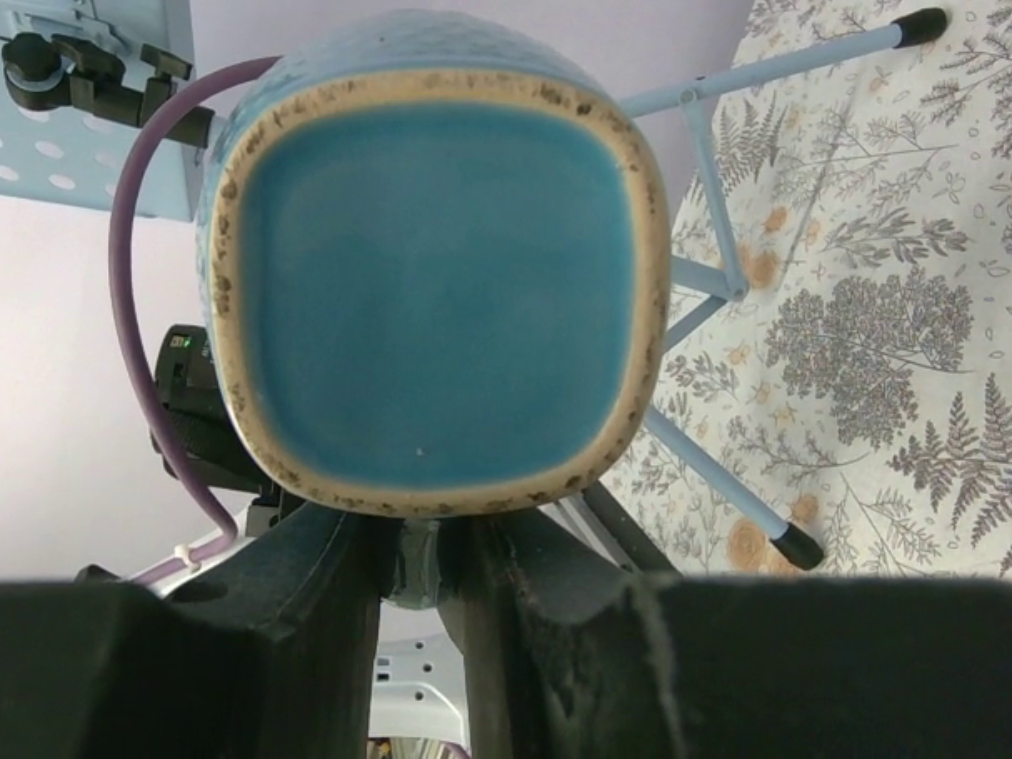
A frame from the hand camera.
[request] Does the blue mug fit in 20 millimeters of space side to side? (Y/N)
[reply] N
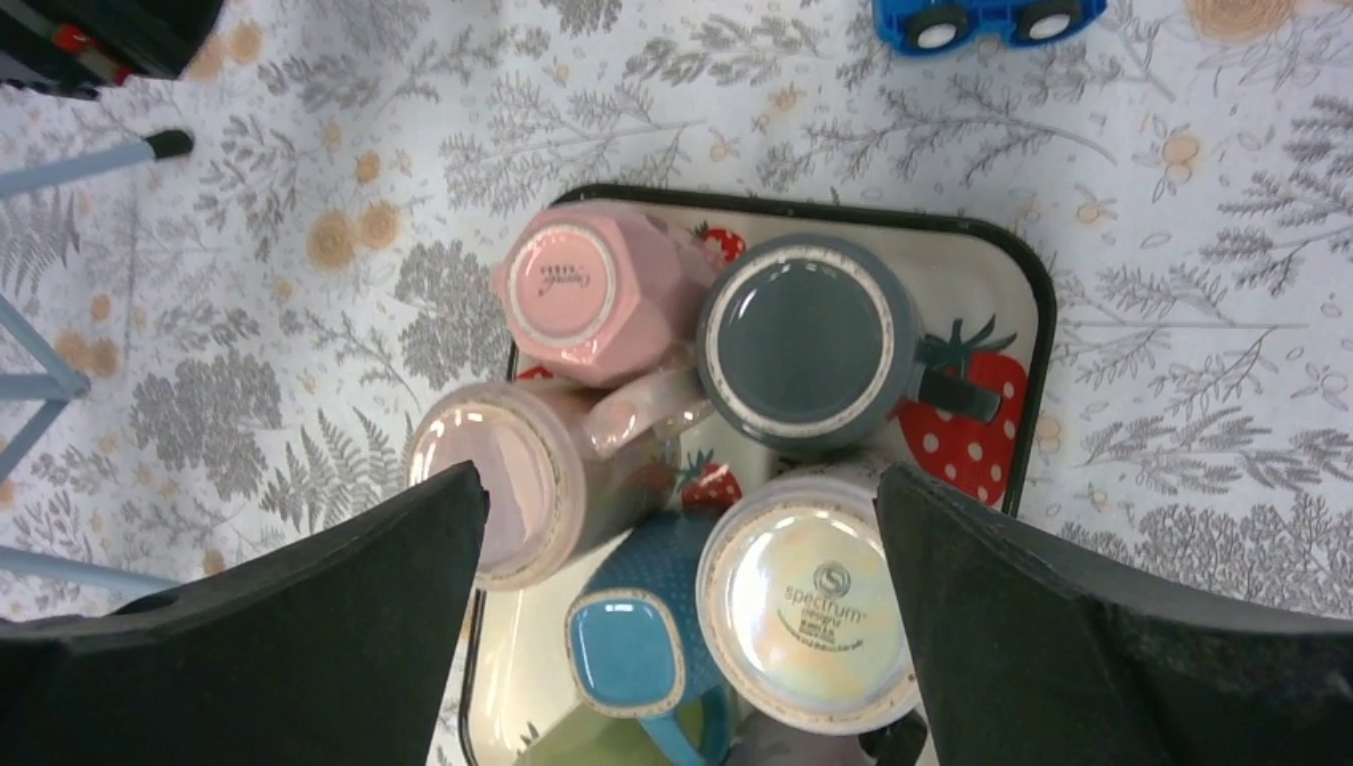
[request] Does the pink mug located at (603,275) fit in 120 millimeters of space side to side? (Y/N)
[reply] Y
